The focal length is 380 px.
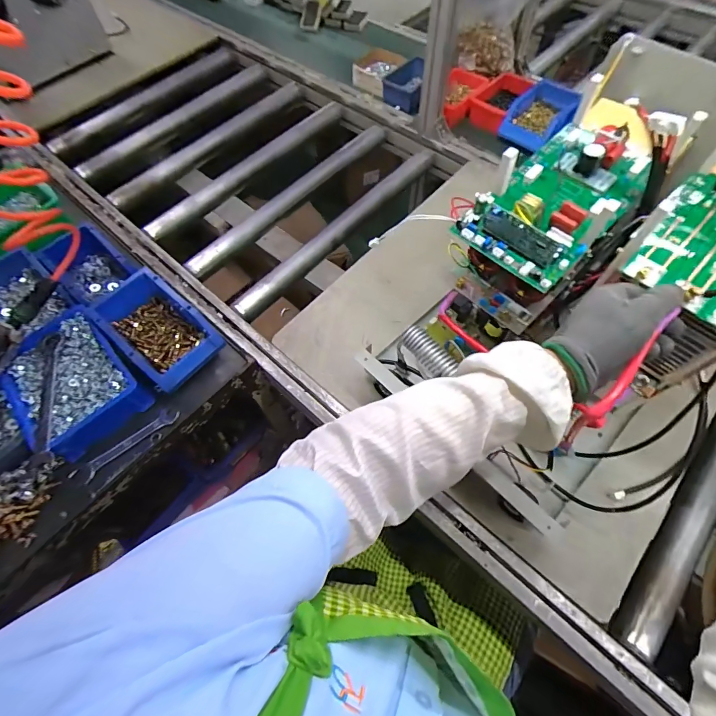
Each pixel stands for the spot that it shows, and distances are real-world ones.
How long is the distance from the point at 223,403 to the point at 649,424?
62.0cm

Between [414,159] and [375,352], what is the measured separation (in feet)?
1.636

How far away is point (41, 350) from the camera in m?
0.554

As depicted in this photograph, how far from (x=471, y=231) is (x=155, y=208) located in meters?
0.741

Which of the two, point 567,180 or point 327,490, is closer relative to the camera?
point 327,490

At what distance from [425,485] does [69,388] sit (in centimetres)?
51.2

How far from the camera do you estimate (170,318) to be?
61.4 cm

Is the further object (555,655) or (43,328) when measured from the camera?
(555,655)

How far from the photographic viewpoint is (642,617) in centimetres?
46.7

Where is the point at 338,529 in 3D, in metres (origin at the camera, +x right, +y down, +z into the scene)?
(-0.014, 0.121, 0.268)

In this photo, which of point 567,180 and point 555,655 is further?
point 555,655

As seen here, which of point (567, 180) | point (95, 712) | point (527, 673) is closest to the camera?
point (95, 712)

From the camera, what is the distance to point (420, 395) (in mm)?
327

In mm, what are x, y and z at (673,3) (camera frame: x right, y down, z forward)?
(942, -1058, 1136)

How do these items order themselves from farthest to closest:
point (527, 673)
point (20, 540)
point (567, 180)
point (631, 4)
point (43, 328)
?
point (631, 4) → point (527, 673) → point (43, 328) → point (20, 540) → point (567, 180)

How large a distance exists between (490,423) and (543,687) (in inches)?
32.81

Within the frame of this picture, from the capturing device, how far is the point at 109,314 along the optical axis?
0.585 metres

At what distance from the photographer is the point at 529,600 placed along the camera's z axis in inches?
18.15

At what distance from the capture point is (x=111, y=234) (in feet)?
2.322

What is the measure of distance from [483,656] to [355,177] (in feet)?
5.190

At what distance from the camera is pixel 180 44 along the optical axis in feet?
3.799

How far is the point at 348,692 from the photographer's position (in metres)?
0.214

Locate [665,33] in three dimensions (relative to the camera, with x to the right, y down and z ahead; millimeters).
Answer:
(894, -944, 1106)
